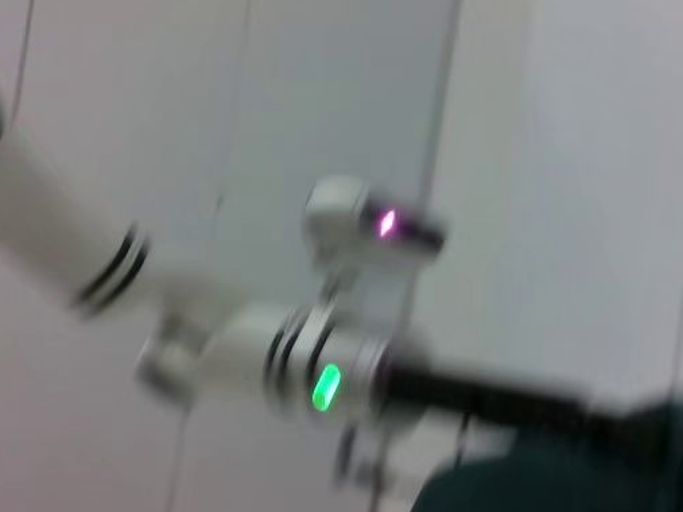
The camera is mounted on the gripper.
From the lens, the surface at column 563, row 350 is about 0.85 m away.
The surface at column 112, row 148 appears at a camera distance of 1.34 m.
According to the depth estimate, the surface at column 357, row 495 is 1.43 m from the camera.
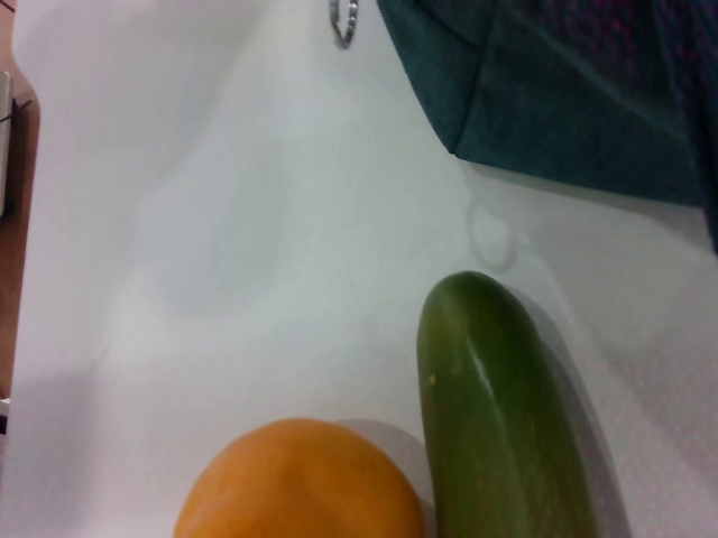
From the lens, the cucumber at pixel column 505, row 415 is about 0.19 m away.
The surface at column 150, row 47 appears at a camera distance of 0.33 m.
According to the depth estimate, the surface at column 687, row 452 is 0.21 m from the camera.
